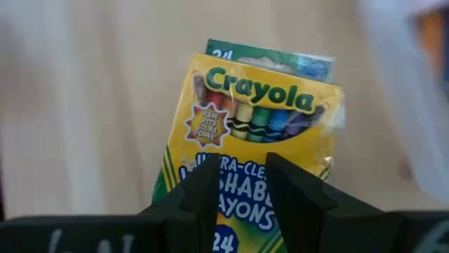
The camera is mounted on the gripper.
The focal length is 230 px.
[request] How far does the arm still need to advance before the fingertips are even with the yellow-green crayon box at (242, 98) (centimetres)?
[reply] 0.6 cm
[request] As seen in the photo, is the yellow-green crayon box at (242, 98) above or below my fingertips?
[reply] above
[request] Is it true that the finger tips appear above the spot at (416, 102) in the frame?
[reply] no
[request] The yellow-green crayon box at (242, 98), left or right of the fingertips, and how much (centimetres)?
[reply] left 0.2 cm
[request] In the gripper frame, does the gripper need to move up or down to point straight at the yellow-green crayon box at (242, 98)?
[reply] up
